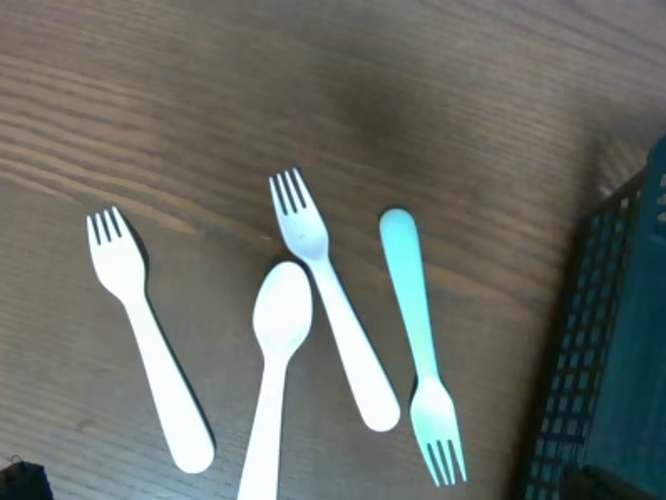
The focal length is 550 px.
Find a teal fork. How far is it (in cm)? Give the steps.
Position in the image: (424, 355)
Opposite edges: (390, 209), (447, 486)
Apparent size = sqrt((447 - 390)**2 + (486 - 209)**2) = 283 px
Actual size ~ 16.5 cm
Depth = focal length * actual size / apparent size = 550 * 16.5 / 283 = 32.1 cm
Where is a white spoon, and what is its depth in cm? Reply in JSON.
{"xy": [273, 402], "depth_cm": 30.9}
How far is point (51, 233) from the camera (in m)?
0.315
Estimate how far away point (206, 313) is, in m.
0.314
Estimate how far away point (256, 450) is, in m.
0.304
